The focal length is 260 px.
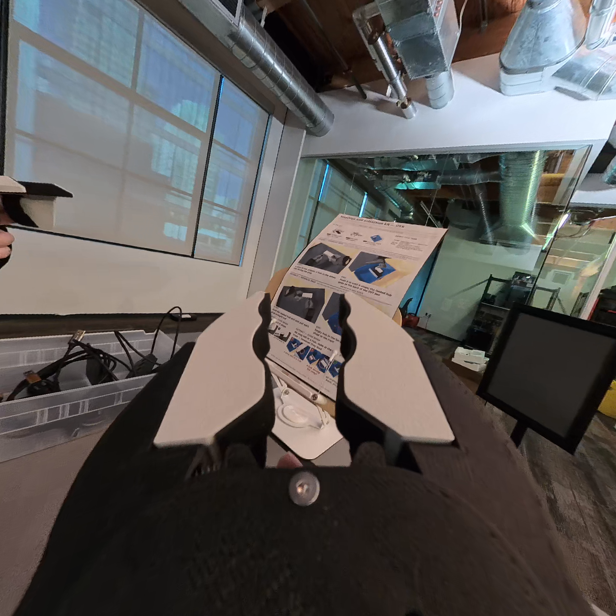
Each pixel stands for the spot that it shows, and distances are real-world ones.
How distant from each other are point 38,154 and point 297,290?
2.788 metres

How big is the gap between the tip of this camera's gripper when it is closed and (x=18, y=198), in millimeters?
438

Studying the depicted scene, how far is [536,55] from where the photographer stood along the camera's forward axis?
5.775ft

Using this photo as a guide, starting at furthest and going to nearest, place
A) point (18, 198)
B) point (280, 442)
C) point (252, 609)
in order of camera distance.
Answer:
1. point (280, 442)
2. point (18, 198)
3. point (252, 609)

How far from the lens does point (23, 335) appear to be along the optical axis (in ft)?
6.397

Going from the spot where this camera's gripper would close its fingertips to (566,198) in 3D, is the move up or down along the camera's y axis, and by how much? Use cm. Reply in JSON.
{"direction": "up", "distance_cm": 118.2}

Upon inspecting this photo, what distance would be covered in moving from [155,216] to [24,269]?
1.156 meters

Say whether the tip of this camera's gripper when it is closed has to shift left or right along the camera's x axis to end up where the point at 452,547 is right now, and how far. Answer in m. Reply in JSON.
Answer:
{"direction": "right", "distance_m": 0.025}

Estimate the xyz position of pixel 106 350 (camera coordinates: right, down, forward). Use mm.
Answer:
(-453, 97, 582)

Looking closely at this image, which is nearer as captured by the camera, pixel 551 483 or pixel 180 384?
pixel 180 384

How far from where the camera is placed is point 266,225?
146.53 inches

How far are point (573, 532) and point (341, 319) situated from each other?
2337 mm

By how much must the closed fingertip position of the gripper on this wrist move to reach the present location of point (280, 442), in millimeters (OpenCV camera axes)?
(-55, 284, 389)

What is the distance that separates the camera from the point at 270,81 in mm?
2553

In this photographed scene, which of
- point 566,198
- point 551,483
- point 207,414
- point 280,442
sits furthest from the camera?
point 566,198

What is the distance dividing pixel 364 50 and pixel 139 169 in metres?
2.752

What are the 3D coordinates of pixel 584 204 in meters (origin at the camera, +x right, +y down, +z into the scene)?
(2.953, -1.110, 2.764)

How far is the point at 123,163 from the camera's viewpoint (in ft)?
8.017

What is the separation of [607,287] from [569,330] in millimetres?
6169

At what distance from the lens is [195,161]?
9.577 feet

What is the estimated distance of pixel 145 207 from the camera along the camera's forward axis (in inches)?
105.61

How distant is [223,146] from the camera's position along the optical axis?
3097mm

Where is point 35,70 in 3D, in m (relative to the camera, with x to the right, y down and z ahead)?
(-1.999, -1.742, 1.898)

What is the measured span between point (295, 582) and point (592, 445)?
13.475ft

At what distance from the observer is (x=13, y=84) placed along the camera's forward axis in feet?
6.044

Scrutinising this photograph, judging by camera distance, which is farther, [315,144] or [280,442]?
[315,144]

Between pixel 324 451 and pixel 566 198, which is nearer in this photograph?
pixel 324 451
